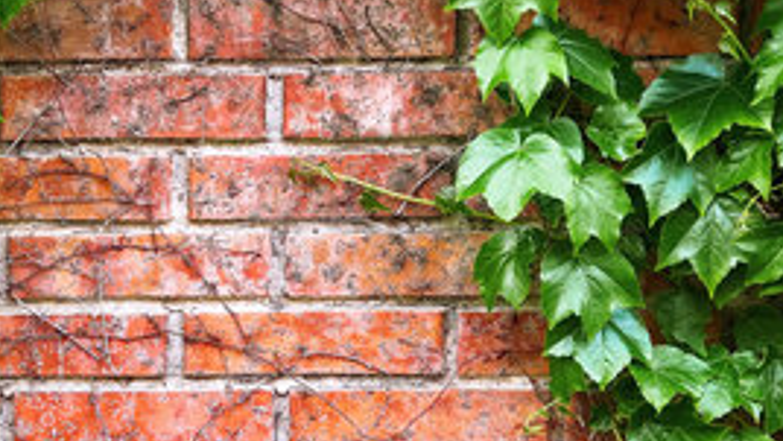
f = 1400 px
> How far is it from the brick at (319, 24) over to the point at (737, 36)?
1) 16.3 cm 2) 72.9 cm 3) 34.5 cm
3
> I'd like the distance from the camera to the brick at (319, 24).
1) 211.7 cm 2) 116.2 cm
2
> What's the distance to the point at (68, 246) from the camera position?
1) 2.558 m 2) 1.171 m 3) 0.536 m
2
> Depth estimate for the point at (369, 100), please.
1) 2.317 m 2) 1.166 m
2
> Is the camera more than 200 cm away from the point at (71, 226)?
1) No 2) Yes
1
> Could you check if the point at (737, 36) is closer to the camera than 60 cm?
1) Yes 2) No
2
